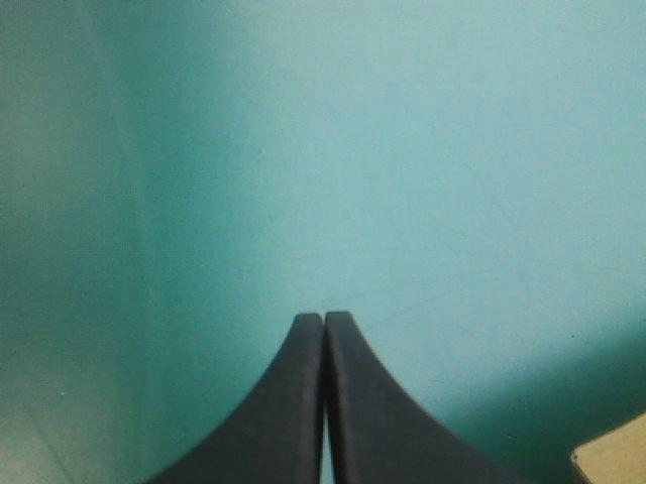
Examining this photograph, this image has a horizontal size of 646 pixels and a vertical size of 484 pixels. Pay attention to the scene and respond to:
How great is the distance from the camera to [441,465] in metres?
0.061

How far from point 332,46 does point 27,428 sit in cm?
28.5

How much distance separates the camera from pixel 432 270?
1.009ft

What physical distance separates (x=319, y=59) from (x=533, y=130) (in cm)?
15.5

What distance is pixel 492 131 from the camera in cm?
34.2

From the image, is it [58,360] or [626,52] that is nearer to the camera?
[58,360]

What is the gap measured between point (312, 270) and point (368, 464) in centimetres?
23.5

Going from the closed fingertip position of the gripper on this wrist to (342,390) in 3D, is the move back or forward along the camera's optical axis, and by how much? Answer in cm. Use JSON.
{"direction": "back", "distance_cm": 3.7}

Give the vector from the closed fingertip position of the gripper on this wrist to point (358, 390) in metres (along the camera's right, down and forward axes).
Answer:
(0.005, -0.003, -0.038)

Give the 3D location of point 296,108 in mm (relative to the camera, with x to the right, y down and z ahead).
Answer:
(-15, -70, 322)

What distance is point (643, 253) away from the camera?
1.092ft

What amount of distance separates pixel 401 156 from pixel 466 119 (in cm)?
5.7

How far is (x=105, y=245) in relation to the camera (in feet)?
0.924

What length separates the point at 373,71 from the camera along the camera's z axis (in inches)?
13.41

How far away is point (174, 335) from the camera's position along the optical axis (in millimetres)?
274

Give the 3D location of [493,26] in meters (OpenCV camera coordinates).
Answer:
(0.127, -0.140, 0.369)

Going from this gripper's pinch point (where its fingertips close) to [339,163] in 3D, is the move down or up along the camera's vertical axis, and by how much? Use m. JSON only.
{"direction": "up", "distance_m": 0.066}

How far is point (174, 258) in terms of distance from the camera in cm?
28.5

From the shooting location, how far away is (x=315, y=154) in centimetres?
31.5

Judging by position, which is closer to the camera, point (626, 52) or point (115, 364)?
point (115, 364)

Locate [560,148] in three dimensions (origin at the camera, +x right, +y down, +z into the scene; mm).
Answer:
(166, -47, 346)

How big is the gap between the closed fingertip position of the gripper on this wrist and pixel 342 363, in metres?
0.029

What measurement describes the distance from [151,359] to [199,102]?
0.155m

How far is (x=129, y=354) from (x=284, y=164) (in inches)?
5.47
